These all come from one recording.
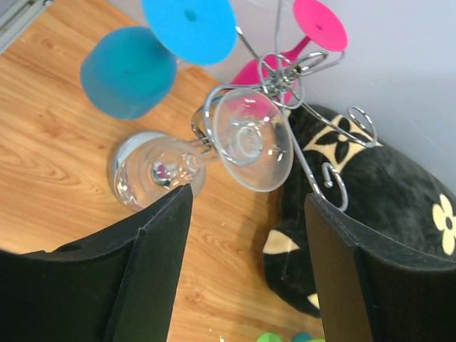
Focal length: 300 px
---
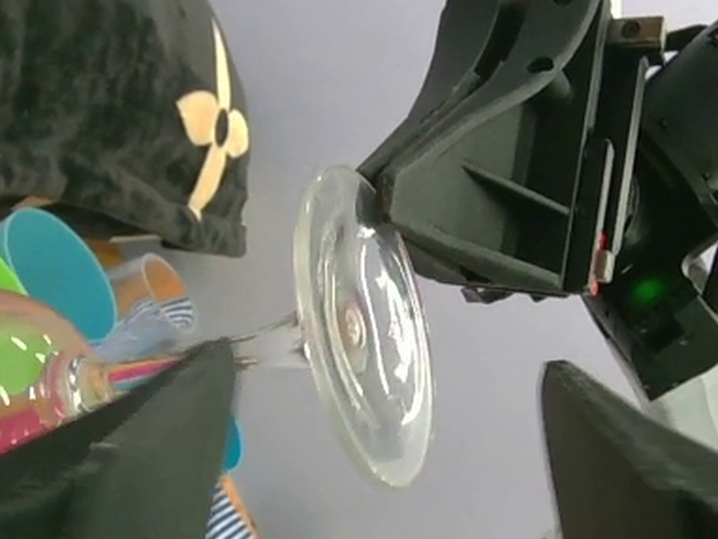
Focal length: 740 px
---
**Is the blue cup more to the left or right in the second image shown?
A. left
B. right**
A

